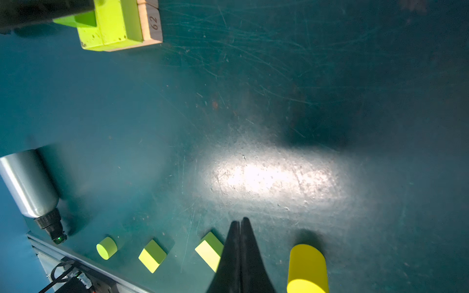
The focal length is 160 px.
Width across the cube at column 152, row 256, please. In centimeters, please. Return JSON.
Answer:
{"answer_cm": 3.0}
